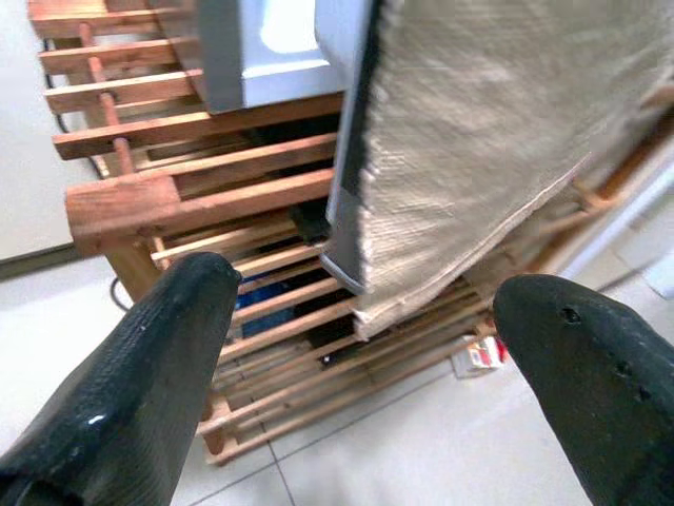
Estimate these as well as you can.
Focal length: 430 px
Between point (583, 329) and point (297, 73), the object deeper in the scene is point (297, 73).
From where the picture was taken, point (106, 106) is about 26.2 cm away.
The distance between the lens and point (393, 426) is 79.3 cm.
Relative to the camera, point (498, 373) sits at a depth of 87.8 cm.
